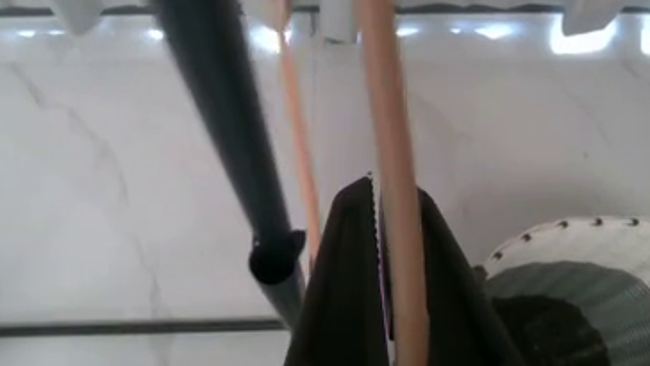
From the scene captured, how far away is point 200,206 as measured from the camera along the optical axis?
1.097 m

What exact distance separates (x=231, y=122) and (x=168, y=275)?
35.63 inches

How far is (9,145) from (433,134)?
0.837m

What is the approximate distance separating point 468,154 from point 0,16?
1.014 m

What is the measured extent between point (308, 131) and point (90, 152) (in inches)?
16.91

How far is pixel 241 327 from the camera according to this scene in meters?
0.999

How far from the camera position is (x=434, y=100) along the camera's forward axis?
1173 mm

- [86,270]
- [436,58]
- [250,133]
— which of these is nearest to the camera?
[250,133]

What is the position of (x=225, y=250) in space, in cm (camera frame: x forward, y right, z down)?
(106.5, -18.4, 12.6)

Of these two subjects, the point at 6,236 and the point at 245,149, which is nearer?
the point at 245,149

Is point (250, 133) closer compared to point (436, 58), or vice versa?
point (250, 133)

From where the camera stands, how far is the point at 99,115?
116.9 centimetres

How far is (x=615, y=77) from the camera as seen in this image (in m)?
1.182

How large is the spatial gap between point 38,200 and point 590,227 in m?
0.969

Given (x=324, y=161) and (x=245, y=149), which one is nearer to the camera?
(x=245, y=149)

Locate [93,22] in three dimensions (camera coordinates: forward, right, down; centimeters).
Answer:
(121.9, -48.3, -33.4)

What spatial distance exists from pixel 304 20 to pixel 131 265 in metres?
0.607

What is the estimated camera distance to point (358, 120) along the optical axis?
45.45 inches

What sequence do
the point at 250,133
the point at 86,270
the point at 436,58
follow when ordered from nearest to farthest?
the point at 250,133 → the point at 86,270 → the point at 436,58

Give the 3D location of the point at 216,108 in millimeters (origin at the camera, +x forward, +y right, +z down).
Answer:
(193, -36, -25)

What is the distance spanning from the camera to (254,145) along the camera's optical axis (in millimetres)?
222

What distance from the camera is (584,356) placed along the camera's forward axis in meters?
0.868

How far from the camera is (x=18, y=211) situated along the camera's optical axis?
1.098 meters
